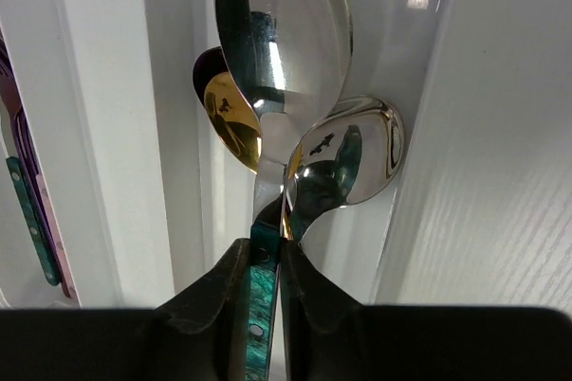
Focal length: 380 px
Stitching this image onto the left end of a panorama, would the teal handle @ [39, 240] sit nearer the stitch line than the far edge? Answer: No.
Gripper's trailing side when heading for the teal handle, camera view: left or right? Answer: Right.
